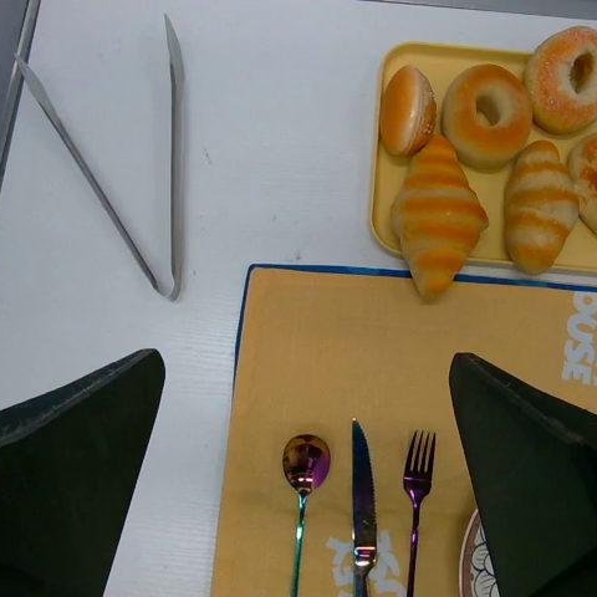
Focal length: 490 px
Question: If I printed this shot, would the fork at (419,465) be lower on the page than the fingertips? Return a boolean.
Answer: True.

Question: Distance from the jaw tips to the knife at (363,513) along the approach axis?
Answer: About 41 millimetres.

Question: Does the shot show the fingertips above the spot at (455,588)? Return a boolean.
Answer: True.

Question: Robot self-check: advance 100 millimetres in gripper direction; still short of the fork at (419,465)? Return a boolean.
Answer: False

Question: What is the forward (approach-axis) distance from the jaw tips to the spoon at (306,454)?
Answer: About 73 millimetres.

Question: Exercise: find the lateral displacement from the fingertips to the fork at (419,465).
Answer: 85 millimetres right.

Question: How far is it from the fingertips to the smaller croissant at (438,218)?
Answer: About 282 millimetres.

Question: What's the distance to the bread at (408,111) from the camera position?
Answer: About 426 millimetres.

